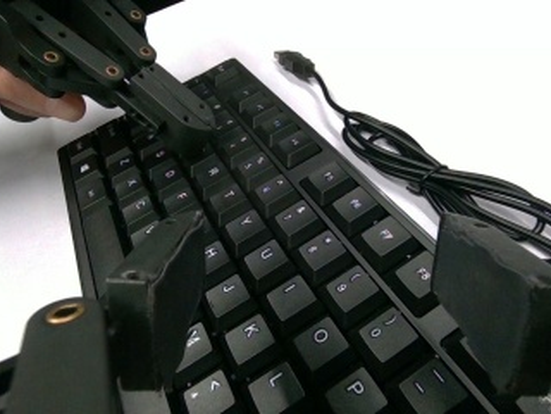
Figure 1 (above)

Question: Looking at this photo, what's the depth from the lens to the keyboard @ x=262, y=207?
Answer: 16.2 centimeters.

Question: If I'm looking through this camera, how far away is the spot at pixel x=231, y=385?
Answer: 11.9 centimeters.

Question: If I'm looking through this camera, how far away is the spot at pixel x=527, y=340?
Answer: 6.4 centimeters.

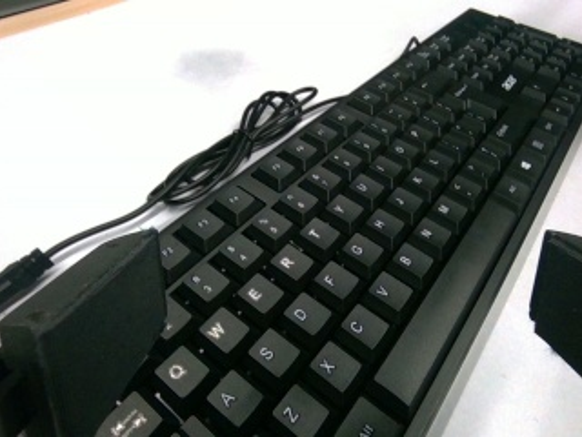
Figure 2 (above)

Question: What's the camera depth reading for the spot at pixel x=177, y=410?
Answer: 12.7 centimeters.

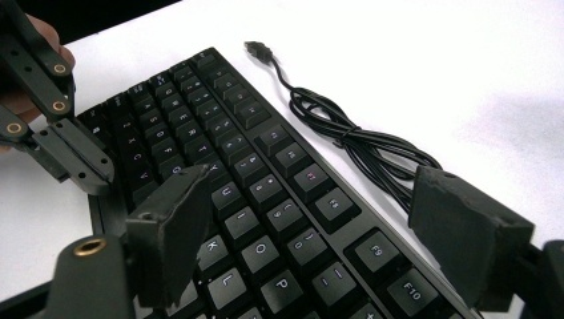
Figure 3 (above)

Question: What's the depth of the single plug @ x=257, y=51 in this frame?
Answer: 26.1 centimeters.

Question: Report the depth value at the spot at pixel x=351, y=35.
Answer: 26.6 centimeters.

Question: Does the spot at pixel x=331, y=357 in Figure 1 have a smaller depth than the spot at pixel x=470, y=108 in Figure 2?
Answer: Yes.

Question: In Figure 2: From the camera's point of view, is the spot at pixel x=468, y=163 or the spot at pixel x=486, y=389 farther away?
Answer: The spot at pixel x=468, y=163.

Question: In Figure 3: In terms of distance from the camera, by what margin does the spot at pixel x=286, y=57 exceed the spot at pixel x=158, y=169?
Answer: 8.5 centimeters.

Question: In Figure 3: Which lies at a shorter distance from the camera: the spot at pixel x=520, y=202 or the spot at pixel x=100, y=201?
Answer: The spot at pixel x=520, y=202.

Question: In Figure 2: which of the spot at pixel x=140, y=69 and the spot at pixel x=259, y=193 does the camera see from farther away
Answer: The spot at pixel x=140, y=69.

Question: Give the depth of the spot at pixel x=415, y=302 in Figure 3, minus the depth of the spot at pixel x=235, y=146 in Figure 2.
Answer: -12.2 centimeters.

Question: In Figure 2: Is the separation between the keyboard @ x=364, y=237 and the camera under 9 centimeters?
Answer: No.

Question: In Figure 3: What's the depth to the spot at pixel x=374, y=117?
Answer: 19.7 centimeters.

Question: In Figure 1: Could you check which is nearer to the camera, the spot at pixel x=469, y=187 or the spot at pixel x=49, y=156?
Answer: The spot at pixel x=469, y=187.

